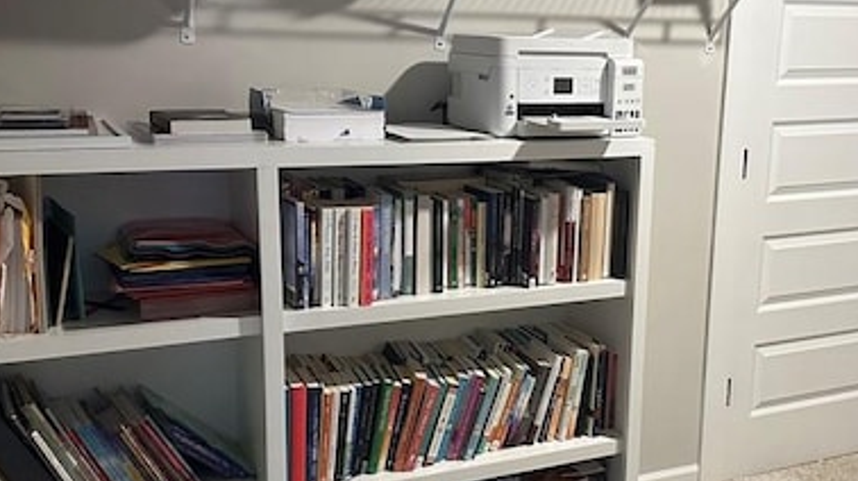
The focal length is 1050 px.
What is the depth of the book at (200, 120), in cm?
198.5
